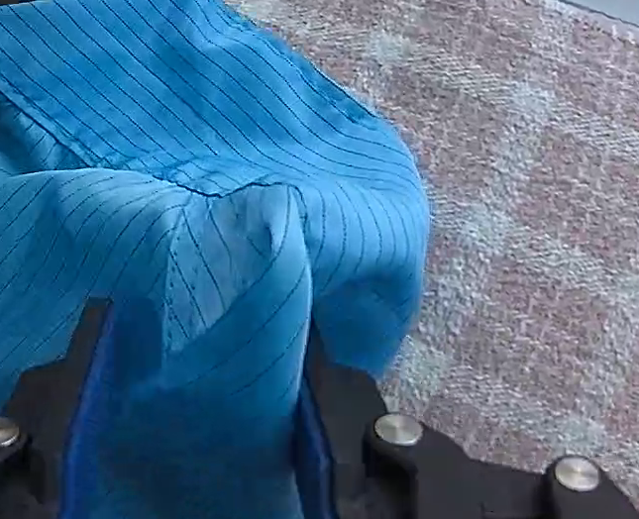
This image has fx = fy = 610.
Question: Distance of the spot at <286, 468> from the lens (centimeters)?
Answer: 10.9 centimeters

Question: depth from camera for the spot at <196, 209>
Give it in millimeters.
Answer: 109 millimeters

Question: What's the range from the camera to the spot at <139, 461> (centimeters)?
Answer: 11.6 centimeters

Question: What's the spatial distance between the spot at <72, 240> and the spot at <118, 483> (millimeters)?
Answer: 53 millimeters

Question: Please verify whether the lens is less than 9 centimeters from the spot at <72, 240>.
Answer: no

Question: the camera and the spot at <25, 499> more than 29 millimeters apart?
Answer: yes

